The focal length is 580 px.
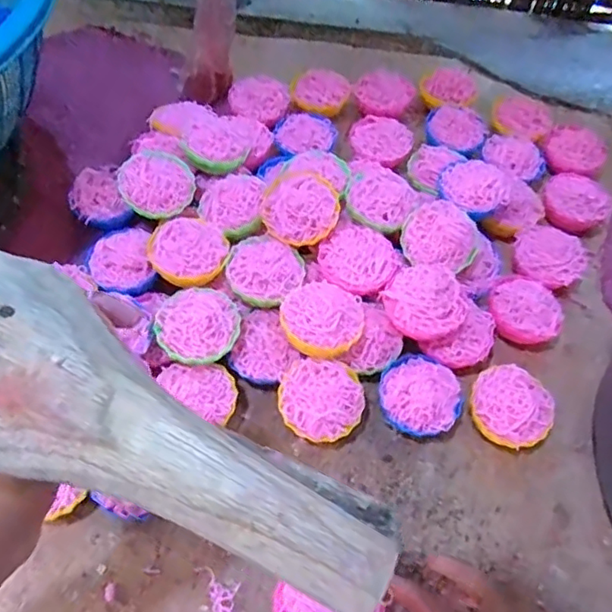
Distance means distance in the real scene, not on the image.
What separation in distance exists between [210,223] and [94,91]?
0.863 feet

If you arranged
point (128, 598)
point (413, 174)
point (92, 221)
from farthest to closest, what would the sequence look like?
point (413, 174) → point (92, 221) → point (128, 598)

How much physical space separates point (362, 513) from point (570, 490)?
0.304 m

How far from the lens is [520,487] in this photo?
421 millimetres

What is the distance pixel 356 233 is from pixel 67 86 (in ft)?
1.188

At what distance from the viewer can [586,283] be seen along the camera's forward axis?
512mm

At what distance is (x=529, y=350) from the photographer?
0.480 m

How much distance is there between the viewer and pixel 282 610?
0.331m

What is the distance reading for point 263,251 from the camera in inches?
17.48

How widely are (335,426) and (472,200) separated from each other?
224mm

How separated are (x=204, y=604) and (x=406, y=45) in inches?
25.75

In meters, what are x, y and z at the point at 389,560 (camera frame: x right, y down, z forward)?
(0.023, 0.069, 0.155)

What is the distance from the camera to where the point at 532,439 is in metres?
0.411

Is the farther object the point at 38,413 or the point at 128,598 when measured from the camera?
the point at 128,598

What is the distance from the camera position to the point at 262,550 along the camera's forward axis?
0.156 metres

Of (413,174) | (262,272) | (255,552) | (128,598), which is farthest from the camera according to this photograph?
(413,174)

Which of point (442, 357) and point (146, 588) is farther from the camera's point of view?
point (442, 357)

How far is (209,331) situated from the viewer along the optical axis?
415 millimetres

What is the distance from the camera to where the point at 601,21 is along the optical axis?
0.743m

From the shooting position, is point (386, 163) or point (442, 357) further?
point (386, 163)

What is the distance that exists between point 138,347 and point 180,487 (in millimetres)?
270

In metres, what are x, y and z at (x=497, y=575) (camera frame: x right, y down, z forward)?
(0.129, 0.181, 0.387)

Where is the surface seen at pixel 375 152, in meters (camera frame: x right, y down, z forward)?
(0.066, -0.147, 0.549)
